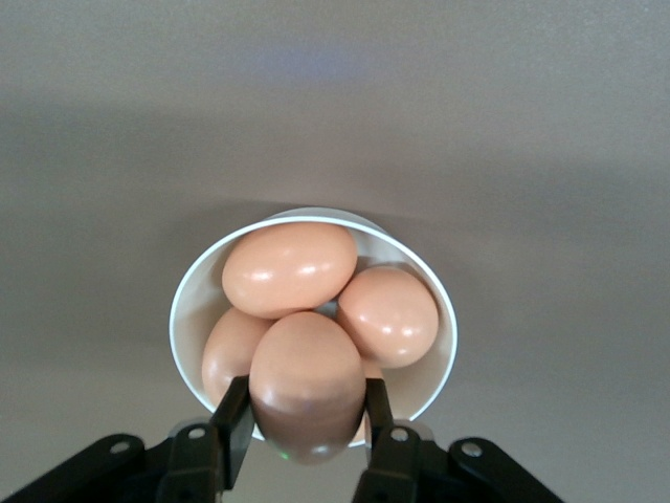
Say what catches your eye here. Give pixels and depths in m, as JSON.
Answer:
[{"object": "egg", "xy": [308, 386], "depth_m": 0.136}]

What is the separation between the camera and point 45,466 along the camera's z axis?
0.895ft

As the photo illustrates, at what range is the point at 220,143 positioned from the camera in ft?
0.589

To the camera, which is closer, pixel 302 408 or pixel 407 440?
pixel 407 440

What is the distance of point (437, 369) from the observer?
0.179 meters

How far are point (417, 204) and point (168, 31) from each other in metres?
0.127

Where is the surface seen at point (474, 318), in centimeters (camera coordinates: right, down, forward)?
(7.2, 3.4, 21.3)

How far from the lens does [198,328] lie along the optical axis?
18.3 centimetres

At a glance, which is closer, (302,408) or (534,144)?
(302,408)

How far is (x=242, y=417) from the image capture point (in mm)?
139

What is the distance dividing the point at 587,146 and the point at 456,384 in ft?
0.462

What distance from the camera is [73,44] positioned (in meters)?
0.164

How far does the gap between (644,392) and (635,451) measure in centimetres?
4.9

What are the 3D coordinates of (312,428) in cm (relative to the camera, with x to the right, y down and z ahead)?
(-0.8, 5.8, 13.3)

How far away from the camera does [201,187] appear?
0.618ft

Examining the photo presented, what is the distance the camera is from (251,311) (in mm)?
169

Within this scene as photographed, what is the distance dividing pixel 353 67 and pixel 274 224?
0.072 m
